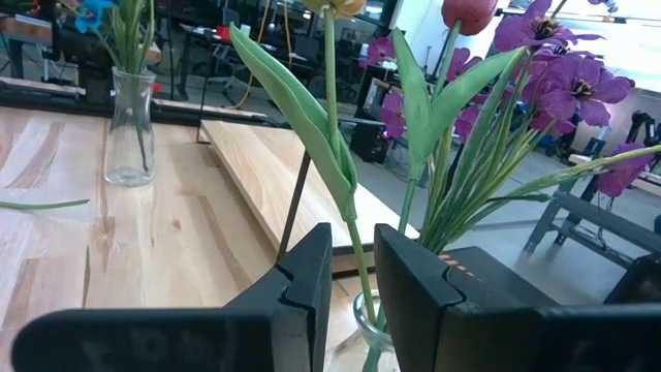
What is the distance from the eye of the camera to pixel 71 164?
0.441 meters

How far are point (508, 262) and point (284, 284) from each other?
2657 mm

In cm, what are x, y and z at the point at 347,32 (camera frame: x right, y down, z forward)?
(27.2, -216.8, 481.9)

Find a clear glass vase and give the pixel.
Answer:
(131,134)

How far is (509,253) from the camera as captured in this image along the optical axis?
8.123 ft

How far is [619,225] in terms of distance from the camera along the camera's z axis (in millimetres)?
1968

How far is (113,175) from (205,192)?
4.49 inches

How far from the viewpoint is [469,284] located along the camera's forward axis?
6.6 cm

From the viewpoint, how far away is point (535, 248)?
2682 millimetres

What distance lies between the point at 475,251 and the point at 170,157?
7.507 feet

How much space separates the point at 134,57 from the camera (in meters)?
0.393

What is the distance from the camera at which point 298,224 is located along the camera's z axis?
37.9 centimetres

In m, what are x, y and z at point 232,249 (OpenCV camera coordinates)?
(-0.107, 0.074, 0.374)

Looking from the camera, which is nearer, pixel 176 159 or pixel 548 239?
pixel 176 159

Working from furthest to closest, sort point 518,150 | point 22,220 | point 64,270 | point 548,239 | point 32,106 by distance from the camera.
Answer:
1. point 548,239
2. point 32,106
3. point 22,220
4. point 64,270
5. point 518,150

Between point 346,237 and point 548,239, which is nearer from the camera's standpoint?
point 346,237

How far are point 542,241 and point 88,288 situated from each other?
329.9 cm

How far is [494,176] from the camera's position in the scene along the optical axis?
0.651ft
